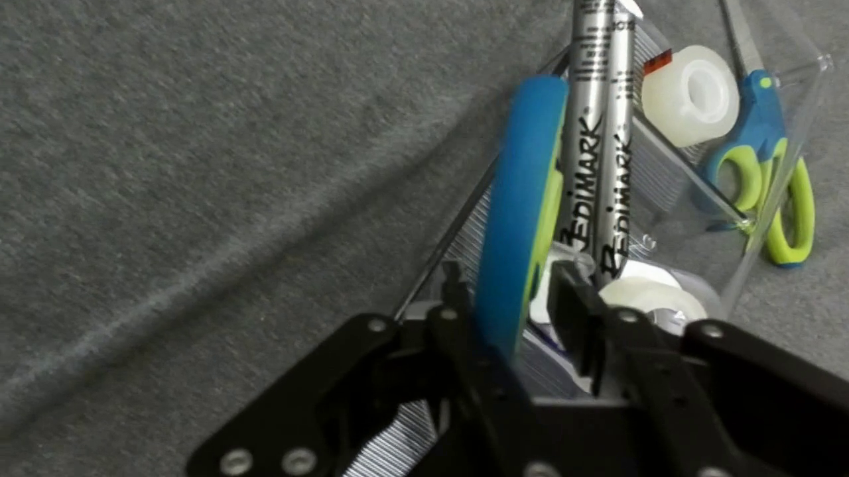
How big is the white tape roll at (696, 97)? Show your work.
Actual span ≈ 5.2 cm
Edges: (666, 65), (723, 135)
Span in the image = √((723 − 666)² + (135 − 65)²) = 90 px
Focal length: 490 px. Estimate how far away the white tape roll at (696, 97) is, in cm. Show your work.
Distance from the camera = focal length × actual span / span in the image = 490 × 5.2 / 90 = 28.3 cm
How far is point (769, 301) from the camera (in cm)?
30.5
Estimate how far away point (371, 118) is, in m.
0.22
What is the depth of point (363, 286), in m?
0.21
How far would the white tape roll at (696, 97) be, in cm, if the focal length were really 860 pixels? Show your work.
Distance from the camera = focal length × actual span / span in the image = 860 × 5.2 / 90 = 49.7 cm
